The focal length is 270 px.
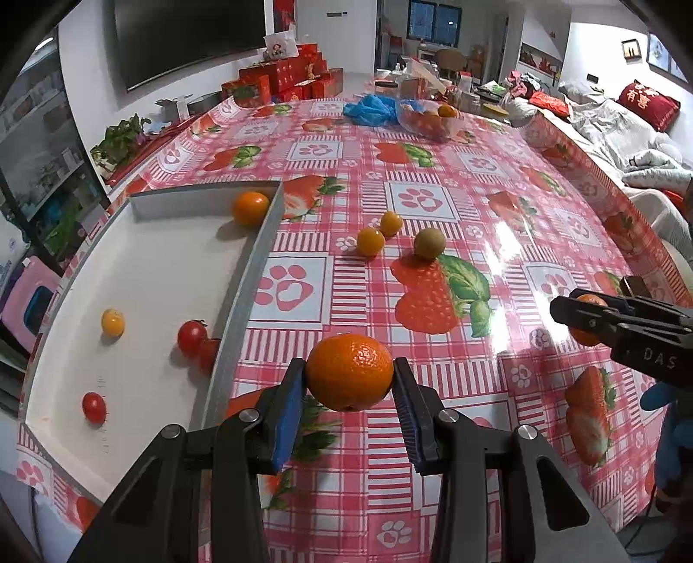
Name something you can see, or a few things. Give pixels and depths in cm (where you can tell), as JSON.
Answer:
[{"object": "orange mandarin", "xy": [350, 371], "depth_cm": 10.0}, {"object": "yellow tomato", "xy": [113, 323]}, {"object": "white tray", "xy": [143, 269], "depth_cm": 20.7}, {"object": "blue plastic bag", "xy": [370, 108], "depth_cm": 40.1}, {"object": "strawberry-print tablecloth", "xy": [433, 182], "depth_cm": 29.7}, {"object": "brown kiwi", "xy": [429, 244], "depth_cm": 20.8}]

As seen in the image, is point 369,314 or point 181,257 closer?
point 369,314

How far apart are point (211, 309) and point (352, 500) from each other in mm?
165

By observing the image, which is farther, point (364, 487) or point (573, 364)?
point (573, 364)

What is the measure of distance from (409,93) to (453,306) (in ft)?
3.472

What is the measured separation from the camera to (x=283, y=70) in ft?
5.091

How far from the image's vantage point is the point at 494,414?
0.146 metres

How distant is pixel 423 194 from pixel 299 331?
0.209 metres

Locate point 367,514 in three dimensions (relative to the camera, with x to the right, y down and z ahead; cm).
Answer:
(1.0, 12.3, 11.4)

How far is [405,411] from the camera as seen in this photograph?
0.086 m

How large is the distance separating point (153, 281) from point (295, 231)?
5.66 inches

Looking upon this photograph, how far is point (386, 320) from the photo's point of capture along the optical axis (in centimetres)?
18.7

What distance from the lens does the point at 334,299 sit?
0.196 meters

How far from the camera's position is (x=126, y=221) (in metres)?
0.232

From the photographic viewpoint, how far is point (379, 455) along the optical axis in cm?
13.5

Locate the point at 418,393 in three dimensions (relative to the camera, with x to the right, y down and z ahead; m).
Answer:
(0.024, 0.034, 0.088)

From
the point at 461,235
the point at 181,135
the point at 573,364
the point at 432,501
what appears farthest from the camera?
the point at 181,135

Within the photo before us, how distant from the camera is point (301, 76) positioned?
193.0cm
